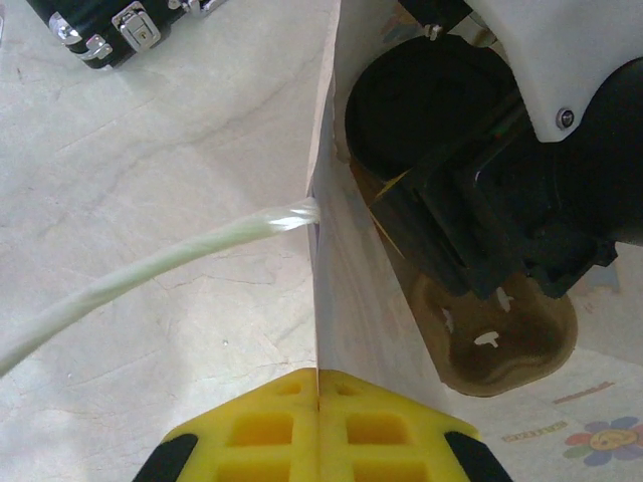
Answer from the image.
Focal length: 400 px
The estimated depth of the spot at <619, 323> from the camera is 321 mm.
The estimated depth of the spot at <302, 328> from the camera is 332 mm.
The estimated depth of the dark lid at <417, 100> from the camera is 199 mm.
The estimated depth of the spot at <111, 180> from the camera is 347 mm.
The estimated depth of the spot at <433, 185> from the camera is 131 mm.
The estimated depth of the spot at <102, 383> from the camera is 333 mm.
